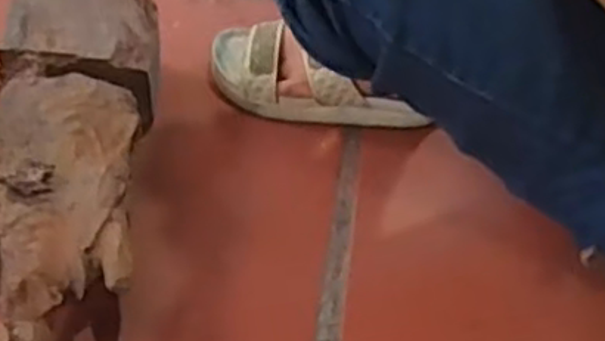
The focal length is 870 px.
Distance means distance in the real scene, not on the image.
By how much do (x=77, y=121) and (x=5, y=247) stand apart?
13.5 cm

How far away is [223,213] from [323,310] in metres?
0.133

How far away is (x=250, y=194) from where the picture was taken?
0.794 metres

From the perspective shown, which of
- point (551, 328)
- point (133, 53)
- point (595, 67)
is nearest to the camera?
point (595, 67)

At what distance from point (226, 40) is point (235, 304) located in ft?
0.969

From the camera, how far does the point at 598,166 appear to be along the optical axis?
54.1 cm

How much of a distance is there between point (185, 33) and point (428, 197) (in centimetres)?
33.2

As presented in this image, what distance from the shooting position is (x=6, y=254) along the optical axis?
2.113ft

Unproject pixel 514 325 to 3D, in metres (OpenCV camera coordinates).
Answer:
(0.167, 0.124, 0.702)

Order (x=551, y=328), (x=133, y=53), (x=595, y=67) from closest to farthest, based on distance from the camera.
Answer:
(x=595, y=67)
(x=551, y=328)
(x=133, y=53)

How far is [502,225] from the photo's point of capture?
764mm

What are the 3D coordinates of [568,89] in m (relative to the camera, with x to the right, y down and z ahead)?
(0.144, -0.043, 0.494)

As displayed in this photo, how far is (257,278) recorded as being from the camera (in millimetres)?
734

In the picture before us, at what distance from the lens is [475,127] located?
0.526 m

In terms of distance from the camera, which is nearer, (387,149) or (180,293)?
(180,293)

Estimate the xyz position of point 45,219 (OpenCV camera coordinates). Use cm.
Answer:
(-19.9, 3.7, 65.9)

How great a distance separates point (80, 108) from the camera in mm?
744

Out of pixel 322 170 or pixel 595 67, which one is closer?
pixel 595 67

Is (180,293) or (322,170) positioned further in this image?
(322,170)

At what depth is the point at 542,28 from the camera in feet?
1.539

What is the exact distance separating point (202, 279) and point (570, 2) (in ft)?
1.260

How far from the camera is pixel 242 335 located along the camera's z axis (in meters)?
0.699

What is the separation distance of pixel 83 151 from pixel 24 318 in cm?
15.1
